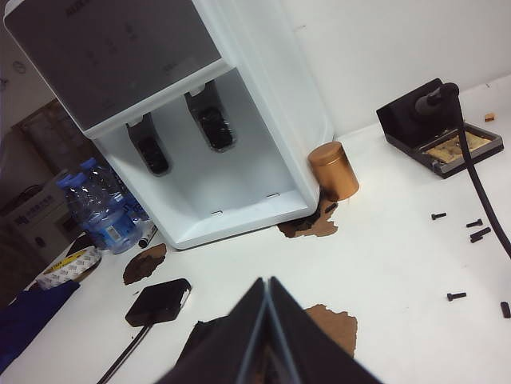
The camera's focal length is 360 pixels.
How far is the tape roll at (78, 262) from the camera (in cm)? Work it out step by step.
Actual size ≈ 12.1 cm
Edge pixels: (41, 286), (97, 251)
Size in the image = √((97 − 41)² + (286 − 251)²) = 66 px
Distance = focal length × actual size / size in the image = 360 × 12.1 / 66 = 66.0 cm
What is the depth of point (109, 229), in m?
0.652
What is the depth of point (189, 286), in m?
0.452
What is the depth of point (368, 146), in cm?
53.1
